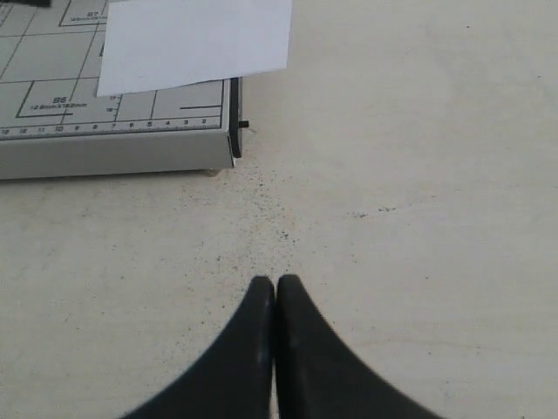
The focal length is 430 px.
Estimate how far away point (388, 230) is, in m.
0.234
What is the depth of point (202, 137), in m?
0.236
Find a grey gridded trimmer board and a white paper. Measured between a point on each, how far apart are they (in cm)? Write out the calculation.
Grey gridded trimmer board: at (58, 130), depth ≈ 23.9 cm
White paper: at (163, 44), depth ≈ 28.4 cm
Difference in the image plane ≈ 7.8 cm
Depth difference = 28.4 - 23.9 = 4.5 cm
Distance = √(difference in the image plane² + depth difference²) = √(7.8² + 4.5²) = 9.0 cm
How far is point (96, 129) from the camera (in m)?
0.238
